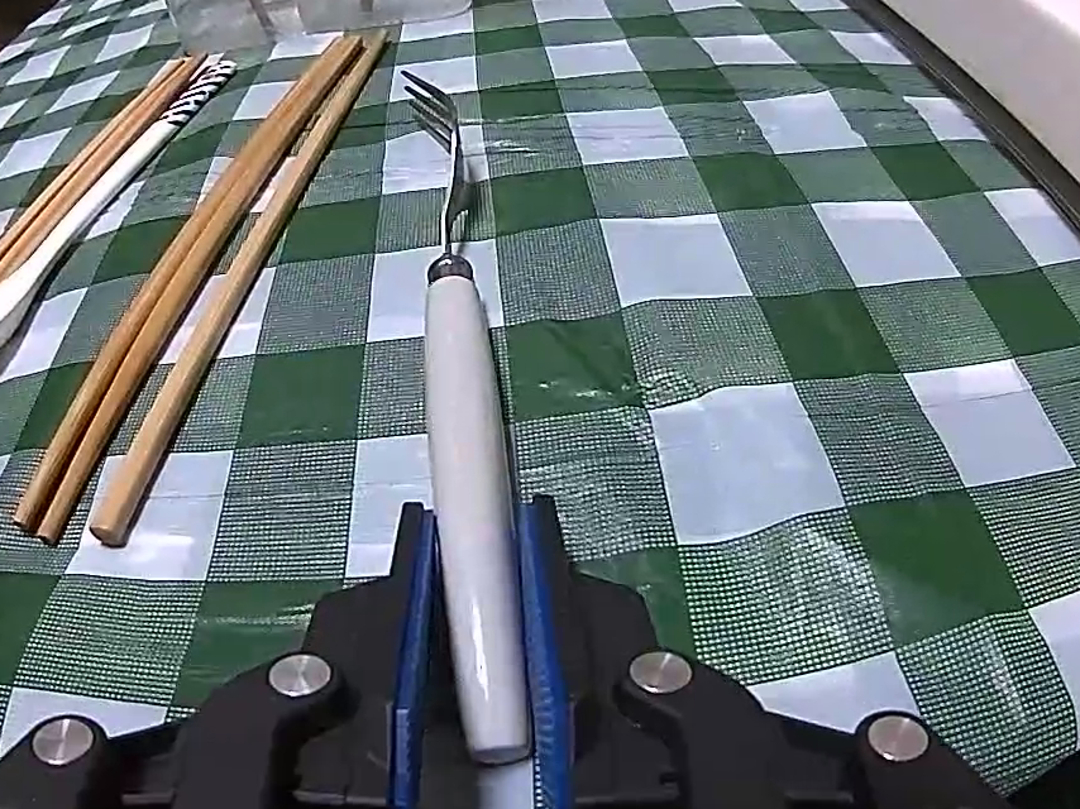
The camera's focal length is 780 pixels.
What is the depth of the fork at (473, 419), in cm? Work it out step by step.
True size ≈ 1.5 cm
Edges: (426, 424), (505, 417)
Apparent size = √((505 - 426)² + (424 - 417)²) = 79 px
Distance from the camera = focal length × true size / apparent size = 780 × 1.5 / 79 = 14.8 cm
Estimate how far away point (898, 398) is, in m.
0.140
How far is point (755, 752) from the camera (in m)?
0.066
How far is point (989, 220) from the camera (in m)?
0.177
